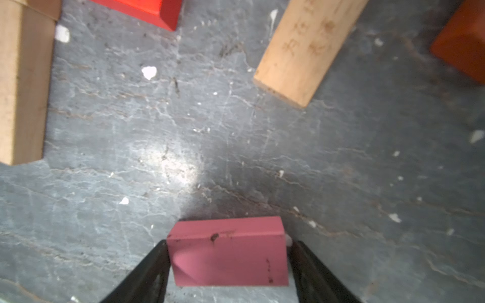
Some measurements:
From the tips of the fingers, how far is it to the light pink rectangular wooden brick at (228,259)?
13 mm
